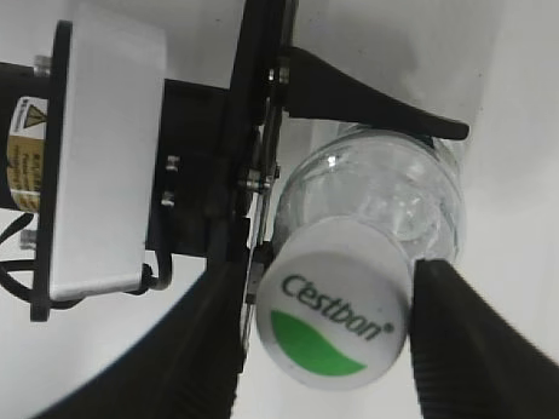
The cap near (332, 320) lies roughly 9 millimeters from the fingertips.
